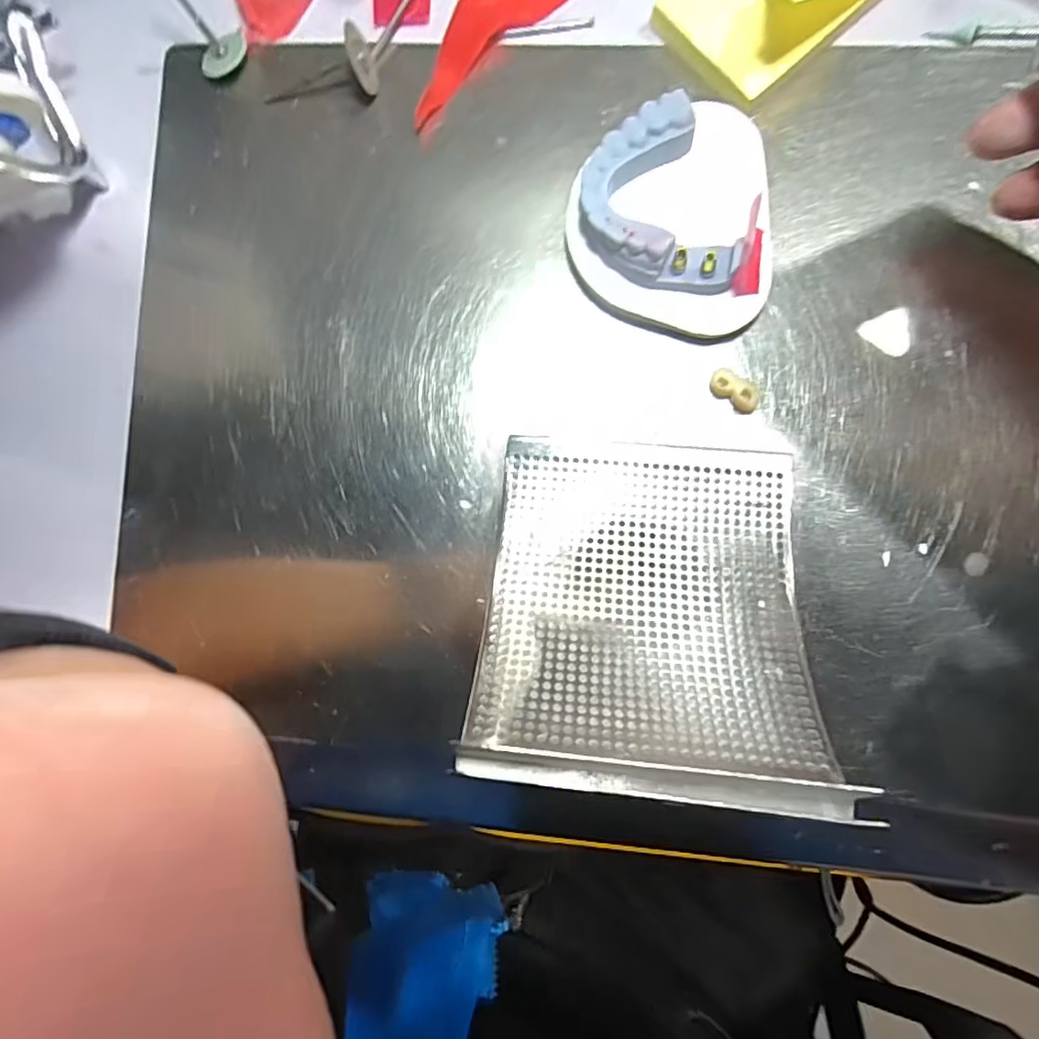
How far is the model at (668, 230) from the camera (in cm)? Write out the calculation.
Edges: (675, 89), (675, 335)
True size ≈ 8.4 cm
Size in the image = 335 - 89 = 246 px
Focal length ≈ 570 px
Distance from the camera = focal length × true size / size in the image = 570 × 8.4 / 246 = 19.5 cm
